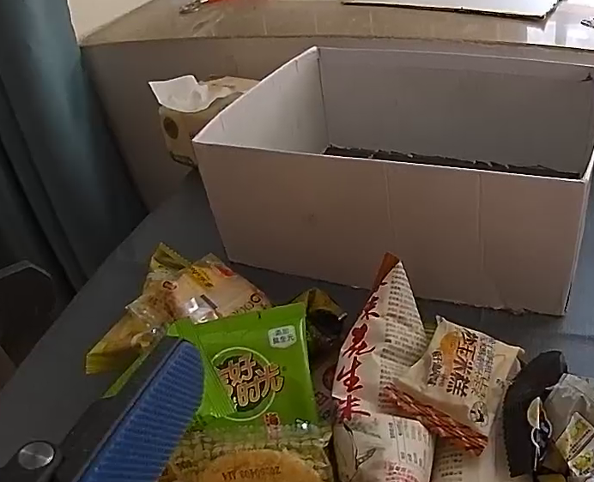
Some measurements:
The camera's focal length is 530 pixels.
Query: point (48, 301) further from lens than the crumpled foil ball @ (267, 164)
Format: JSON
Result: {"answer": null}
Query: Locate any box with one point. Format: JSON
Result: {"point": [410, 190]}
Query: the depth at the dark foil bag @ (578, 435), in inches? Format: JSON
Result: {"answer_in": 8.9}
